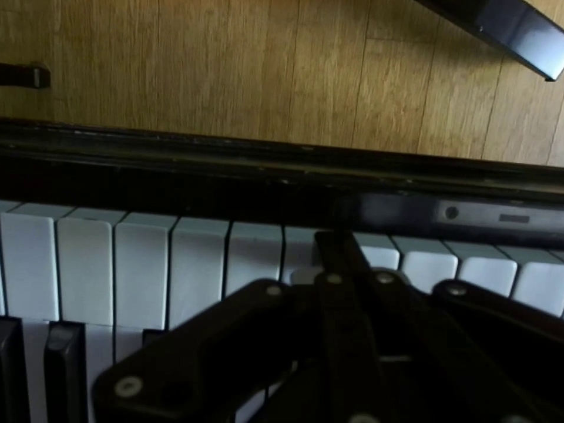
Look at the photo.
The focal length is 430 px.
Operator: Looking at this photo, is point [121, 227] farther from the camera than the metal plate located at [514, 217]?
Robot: no
